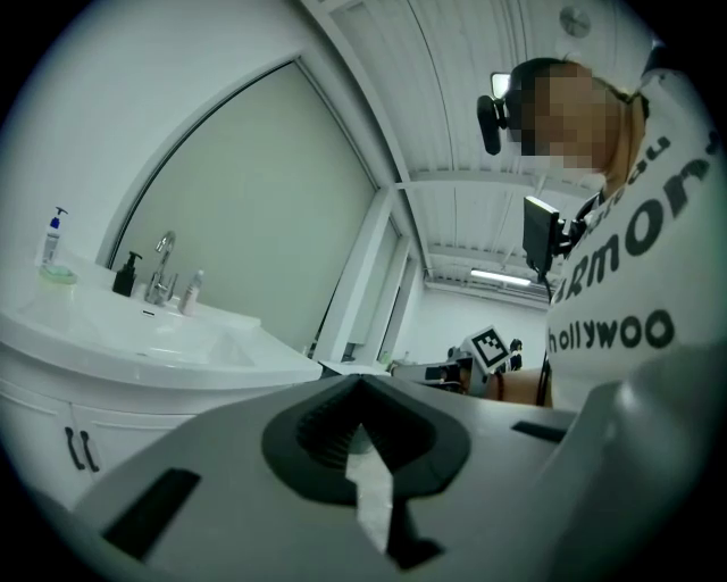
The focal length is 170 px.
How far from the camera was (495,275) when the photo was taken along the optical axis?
2677 mm

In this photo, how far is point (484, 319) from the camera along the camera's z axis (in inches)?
131.42

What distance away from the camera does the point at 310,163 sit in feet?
3.490

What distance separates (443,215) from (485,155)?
1.120 meters

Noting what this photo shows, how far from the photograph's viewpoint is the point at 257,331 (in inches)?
28.41

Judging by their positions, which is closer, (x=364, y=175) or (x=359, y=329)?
(x=364, y=175)

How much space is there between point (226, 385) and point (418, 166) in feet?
7.815

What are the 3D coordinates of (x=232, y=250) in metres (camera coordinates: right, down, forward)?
(-0.709, -0.219, 0.794)

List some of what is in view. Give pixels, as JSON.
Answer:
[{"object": "vanity", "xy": [136, 340]}]

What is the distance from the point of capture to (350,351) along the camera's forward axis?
2311 millimetres

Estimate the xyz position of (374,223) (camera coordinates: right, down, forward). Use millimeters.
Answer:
(129, -708, 1729)

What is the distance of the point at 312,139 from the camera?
1.007 m

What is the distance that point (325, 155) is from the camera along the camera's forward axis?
1152 millimetres

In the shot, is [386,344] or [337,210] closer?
[337,210]

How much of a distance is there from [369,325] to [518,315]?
344.2cm

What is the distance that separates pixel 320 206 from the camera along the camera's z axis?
49.77 inches

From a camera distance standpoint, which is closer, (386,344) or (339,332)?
(339,332)

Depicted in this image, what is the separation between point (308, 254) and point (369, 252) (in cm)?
65.1
